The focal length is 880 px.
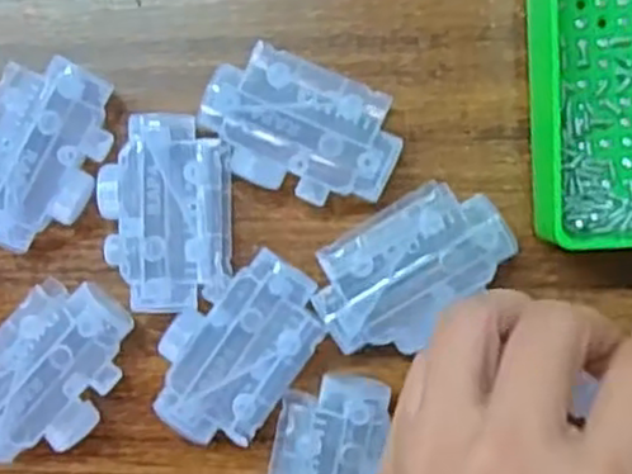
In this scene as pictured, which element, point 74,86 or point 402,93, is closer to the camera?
point 74,86

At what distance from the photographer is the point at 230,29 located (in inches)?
12.87

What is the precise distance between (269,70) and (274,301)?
80 millimetres

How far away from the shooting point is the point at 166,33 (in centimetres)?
32.6

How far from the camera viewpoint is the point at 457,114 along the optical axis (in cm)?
33.1

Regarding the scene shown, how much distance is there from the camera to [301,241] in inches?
13.06

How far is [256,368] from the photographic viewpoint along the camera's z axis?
0.30 meters

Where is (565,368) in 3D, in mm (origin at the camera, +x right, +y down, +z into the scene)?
(65, 34, 242)

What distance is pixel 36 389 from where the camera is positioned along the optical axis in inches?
11.83

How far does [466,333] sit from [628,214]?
10.2 cm

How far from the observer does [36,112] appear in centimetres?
29.7

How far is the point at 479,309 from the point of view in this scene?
0.25 metres

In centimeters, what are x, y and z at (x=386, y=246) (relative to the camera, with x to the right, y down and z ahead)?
(2.3, 0.3, 30.7)

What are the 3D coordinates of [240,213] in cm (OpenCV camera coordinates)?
(-2.9, -0.9, 32.8)

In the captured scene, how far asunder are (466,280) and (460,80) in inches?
2.96

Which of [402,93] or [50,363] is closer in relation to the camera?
[50,363]

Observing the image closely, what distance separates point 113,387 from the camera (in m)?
0.32

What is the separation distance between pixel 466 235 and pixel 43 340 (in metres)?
0.15

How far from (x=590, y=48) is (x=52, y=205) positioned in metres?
0.20

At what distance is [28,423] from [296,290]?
0.351ft
